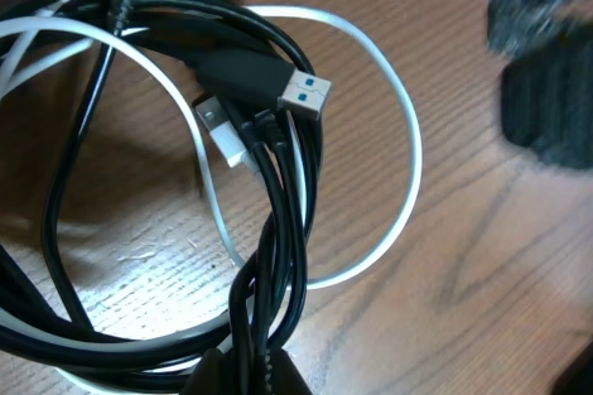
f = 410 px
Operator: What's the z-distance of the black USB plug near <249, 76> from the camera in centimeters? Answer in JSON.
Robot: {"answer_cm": 11.9}
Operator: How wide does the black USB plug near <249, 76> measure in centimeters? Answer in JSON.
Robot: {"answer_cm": 1.5}
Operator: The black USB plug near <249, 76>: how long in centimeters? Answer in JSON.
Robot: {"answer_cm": 4.0}
